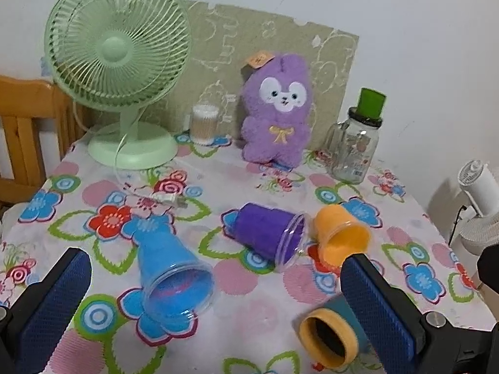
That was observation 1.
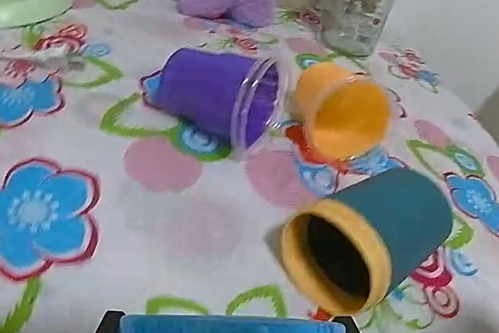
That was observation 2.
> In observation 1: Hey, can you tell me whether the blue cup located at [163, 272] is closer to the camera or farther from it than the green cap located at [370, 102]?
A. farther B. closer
B. closer
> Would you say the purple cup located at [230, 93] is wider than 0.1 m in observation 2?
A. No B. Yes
A. No
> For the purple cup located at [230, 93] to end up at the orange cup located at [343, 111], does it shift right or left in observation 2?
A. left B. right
B. right
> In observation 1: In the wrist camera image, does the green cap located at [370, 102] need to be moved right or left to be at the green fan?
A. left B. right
A. left
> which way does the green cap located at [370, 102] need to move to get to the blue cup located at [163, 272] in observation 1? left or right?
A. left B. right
A. left
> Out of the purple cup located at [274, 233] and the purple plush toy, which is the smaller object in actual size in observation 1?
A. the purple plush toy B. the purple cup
B. the purple cup
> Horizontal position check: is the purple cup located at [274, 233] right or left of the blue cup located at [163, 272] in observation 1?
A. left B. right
B. right
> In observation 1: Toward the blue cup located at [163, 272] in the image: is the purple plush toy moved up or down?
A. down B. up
A. down
